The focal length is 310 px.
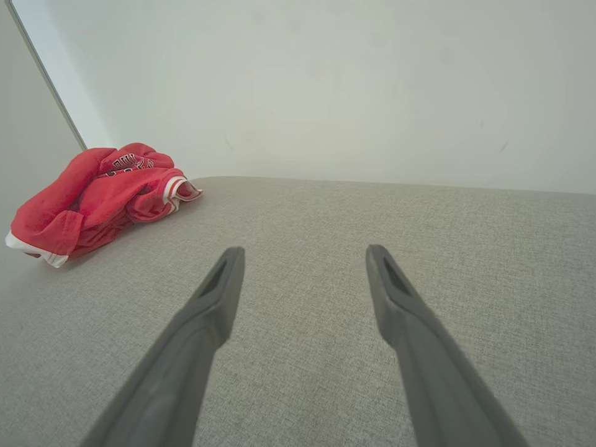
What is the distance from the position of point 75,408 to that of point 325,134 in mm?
554

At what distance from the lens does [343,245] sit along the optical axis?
28.7cm

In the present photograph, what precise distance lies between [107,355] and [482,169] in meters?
0.554

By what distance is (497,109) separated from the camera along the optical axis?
0.442 meters

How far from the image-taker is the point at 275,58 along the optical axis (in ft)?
1.984

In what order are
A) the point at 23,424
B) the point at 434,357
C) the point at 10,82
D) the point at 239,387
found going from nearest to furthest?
1. the point at 434,357
2. the point at 239,387
3. the point at 23,424
4. the point at 10,82

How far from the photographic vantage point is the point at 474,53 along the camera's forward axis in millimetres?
431

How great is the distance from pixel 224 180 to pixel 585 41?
561 mm

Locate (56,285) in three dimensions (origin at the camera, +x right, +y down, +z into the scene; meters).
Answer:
(-0.287, 0.075, 0.369)

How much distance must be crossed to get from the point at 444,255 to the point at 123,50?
3.064 ft

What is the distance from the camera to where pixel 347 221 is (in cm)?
32.5

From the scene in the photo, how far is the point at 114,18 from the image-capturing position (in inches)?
31.02

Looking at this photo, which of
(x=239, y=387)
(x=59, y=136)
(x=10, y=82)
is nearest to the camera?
(x=239, y=387)

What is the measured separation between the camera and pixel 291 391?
179 mm

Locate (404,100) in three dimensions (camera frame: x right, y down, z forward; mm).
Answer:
(177, -203, 511)

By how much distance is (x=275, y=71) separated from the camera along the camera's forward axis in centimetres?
61.6

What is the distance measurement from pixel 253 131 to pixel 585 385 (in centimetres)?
69.3

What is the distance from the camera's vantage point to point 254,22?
0.595 m

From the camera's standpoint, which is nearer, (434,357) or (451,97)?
(434,357)

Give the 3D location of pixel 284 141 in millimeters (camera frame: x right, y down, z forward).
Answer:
(-29, -177, 682)

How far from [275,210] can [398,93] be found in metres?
0.302

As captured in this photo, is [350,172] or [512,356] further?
[350,172]

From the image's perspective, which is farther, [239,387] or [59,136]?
[59,136]
